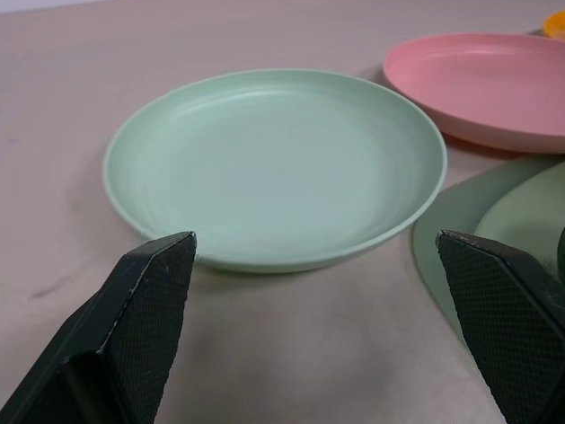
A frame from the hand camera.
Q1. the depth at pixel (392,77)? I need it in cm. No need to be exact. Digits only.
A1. 29

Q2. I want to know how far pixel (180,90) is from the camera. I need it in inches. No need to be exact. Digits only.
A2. 10

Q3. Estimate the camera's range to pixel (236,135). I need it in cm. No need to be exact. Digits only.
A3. 25

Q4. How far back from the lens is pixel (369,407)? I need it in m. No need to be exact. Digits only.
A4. 0.12

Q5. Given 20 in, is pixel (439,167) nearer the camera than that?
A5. yes

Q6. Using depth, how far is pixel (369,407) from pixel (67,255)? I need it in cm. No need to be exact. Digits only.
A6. 16

